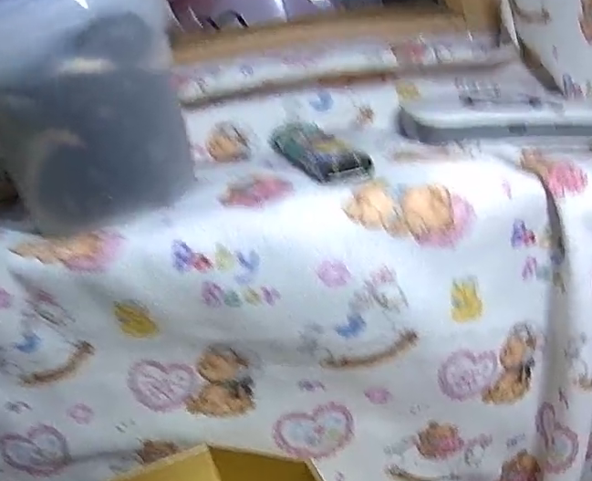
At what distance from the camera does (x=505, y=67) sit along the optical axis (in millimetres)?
308

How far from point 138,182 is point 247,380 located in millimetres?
92

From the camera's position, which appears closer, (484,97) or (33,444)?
(33,444)

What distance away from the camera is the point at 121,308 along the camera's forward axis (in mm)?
205

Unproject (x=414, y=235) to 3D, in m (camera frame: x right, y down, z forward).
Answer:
(0.043, -0.003, 0.203)

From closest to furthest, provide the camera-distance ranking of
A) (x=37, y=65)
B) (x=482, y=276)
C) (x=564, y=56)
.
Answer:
(x=37, y=65) → (x=482, y=276) → (x=564, y=56)

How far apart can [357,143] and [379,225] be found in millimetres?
54

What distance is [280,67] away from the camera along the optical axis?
291 millimetres

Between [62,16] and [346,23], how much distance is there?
0.631 feet

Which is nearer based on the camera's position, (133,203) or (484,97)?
(133,203)

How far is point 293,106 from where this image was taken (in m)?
0.292

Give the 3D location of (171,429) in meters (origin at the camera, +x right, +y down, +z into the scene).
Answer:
(-0.053, 0.082, 0.229)

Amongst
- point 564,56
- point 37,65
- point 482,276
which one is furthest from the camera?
point 564,56

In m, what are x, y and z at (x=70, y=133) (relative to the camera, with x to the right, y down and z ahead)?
(-0.082, -0.044, 0.199)

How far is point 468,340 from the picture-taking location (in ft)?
0.721

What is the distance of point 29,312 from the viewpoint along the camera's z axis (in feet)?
0.667

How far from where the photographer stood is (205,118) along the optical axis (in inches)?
11.48

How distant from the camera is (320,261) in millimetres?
201

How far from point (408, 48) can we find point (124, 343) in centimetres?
21.9

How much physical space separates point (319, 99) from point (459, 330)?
0.141 metres

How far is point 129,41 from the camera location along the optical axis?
0.197 m

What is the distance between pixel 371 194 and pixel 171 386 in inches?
4.41

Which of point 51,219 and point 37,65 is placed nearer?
point 37,65
